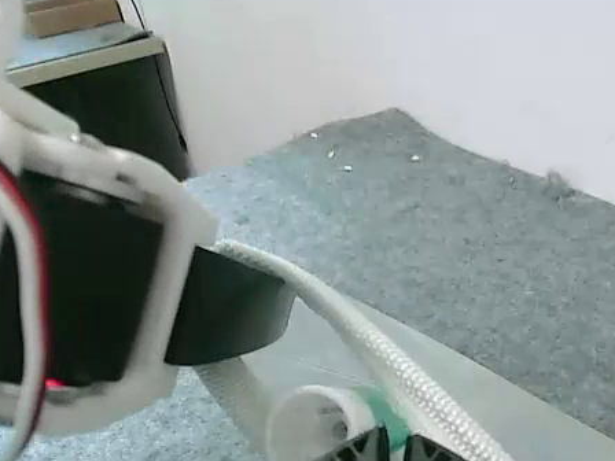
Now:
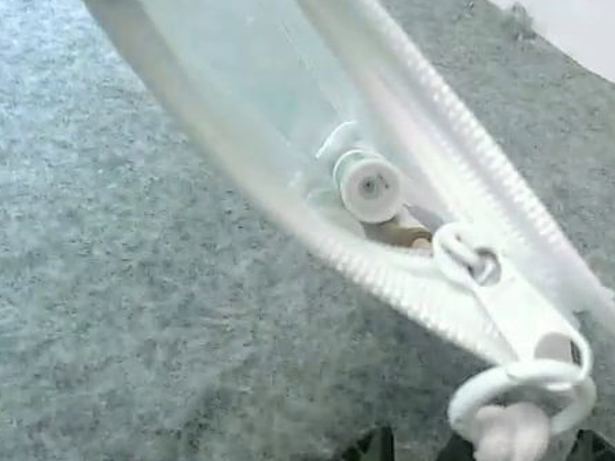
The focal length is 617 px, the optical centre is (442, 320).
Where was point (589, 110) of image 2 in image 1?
out of view
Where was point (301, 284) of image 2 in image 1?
out of view
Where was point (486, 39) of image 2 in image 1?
[531, 208]
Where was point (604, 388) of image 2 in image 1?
out of view
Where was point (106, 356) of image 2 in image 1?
out of view
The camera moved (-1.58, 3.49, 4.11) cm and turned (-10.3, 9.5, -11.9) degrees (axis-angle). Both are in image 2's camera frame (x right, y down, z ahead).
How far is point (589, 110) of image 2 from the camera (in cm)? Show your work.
Same point in image 1: out of view, so can't triangulate
Estimated depth ≈ 46.0 cm
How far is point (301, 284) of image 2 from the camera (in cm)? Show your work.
Same point in image 1: out of view, so can't triangulate
Estimated depth ≈ 28.1 cm
